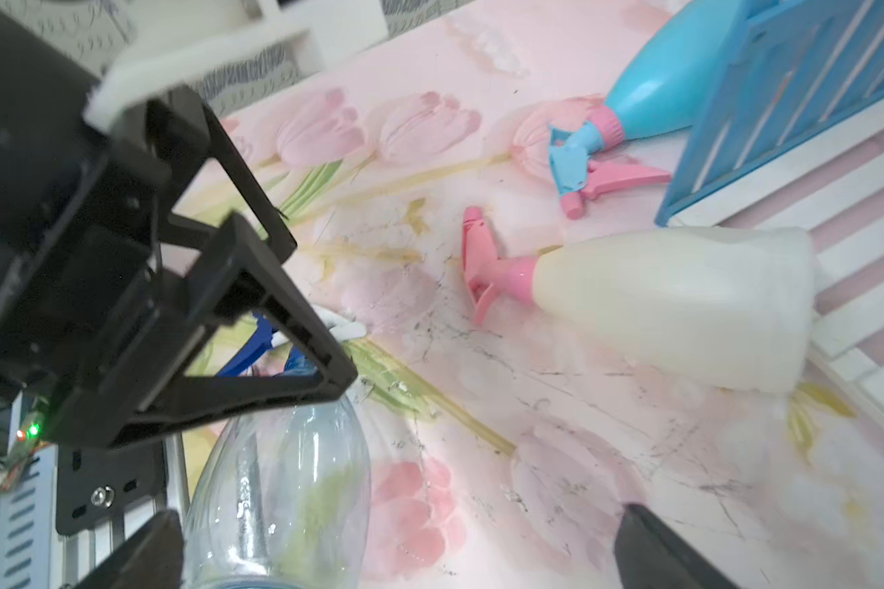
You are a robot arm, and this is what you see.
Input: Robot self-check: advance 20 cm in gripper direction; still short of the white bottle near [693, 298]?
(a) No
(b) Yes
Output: a
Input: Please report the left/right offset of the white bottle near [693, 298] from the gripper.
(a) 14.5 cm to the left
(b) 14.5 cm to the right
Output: b
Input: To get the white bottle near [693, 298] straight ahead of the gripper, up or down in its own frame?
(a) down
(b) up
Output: a
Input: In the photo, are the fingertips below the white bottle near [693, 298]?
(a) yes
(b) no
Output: a
